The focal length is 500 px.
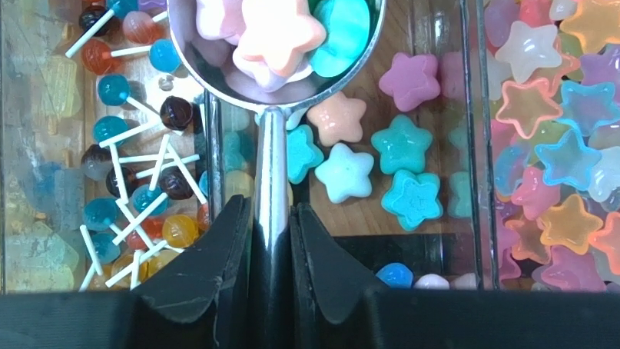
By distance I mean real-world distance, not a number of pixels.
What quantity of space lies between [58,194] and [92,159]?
0.068ft

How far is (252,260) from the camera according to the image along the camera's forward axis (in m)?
0.113

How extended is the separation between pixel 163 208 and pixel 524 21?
16.1cm

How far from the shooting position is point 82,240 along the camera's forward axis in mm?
218

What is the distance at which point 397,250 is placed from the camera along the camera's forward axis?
21.0cm

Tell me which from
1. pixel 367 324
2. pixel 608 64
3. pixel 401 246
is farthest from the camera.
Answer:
pixel 401 246

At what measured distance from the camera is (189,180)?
0.685 feet

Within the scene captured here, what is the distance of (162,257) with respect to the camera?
20.9 cm

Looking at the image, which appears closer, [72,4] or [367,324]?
[367,324]

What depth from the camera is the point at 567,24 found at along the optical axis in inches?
7.30

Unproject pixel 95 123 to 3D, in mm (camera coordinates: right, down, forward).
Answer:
(-98, -23, 218)

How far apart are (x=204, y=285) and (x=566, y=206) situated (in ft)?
0.503

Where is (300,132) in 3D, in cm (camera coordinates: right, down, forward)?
(-0.4, -1.7, 19.8)

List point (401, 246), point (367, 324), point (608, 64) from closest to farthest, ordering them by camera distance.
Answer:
point (367, 324), point (608, 64), point (401, 246)

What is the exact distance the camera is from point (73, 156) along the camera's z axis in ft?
0.707

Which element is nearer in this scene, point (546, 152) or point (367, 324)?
point (367, 324)

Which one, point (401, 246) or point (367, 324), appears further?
point (401, 246)

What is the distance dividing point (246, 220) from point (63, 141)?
5.22 inches

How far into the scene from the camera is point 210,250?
0.102 meters

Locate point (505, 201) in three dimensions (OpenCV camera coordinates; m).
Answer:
(0.071, 0.010, 0.188)

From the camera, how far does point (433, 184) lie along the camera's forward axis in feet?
0.640

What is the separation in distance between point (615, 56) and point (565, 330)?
177 millimetres

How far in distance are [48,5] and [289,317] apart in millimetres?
182
